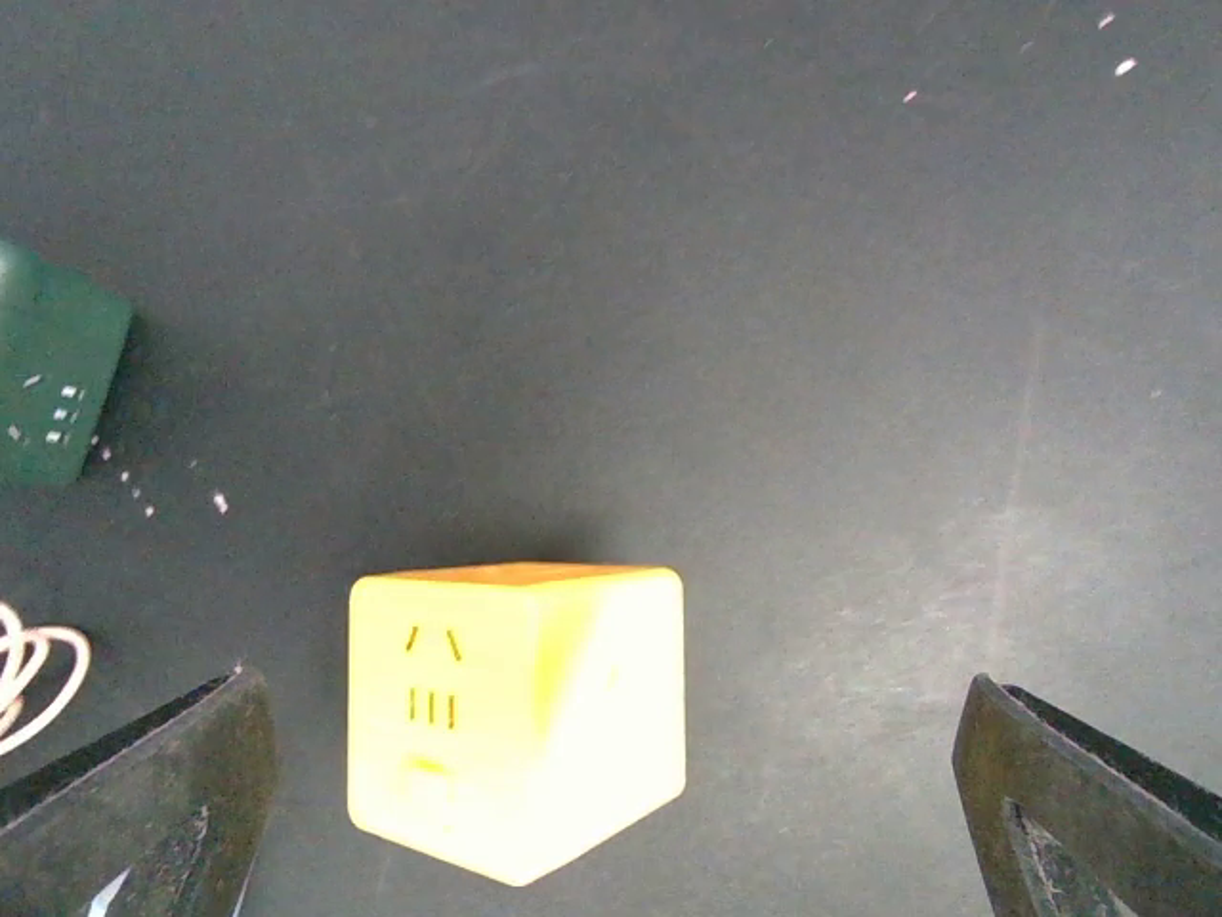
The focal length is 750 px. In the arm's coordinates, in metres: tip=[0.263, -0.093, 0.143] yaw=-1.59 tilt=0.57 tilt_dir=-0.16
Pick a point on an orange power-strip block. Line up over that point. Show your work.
Orange power-strip block: pixel (516, 688)
Going straight down, the gripper lands at: (593, 654)
Gap right in the image ≈ -0.015 m
Gap up in the image ≈ -0.005 m
Image right, in the arm's axes = (cos(yaw), sin(yaw)) = (cos(-1.59), sin(-1.59)) = (-0.019, -1.000)
Image up, in the arm's axes = (-sin(yaw), cos(yaw)) = (1.000, -0.019)
Move = gap right * image right + gap up * image up = -0.015 * (-0.019, -1.000) + (-0.005) * (1.000, -0.019) = (-0.005, 0.015) m
New position = tip + move = (0.263, -0.093) + (-0.005, 0.015) = (0.258, -0.078) m
Length of the move = sqrt((-0.005)^2 + 0.015^2) = 0.016 m
Lined up before moving (within 0.02 m)? 0.016 < 0.02, so yes
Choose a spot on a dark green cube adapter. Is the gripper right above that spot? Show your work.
Dark green cube adapter: pixel (62, 323)
Going straight down, the gripper lands at: (593, 654)
Gap right in the image ≈ -0.134 m
Gap up in the image ≈ 0.078 m
Image right, in the arm's axes = (cos(yaw), sin(yaw)) = (cos(-1.59), sin(-1.59)) = (-0.019, -1.000)
Image up, in the arm's axes = (-sin(yaw), cos(yaw)) = (1.000, -0.019)
Move = gap right * image right + gap up * image up = -0.134 * (-0.019, -1.000) + 0.078 * (1.000, -0.019) = (0.081, 0.133) m
New position = tip + move = (0.263, -0.093) + (0.081, 0.133) = (0.344, 0.040) m
Length of the move = sqrt(0.081^2 + 0.133^2) = 0.156 m
Lined up (within 0.02 m)? 0.156 >= 0.02, so no
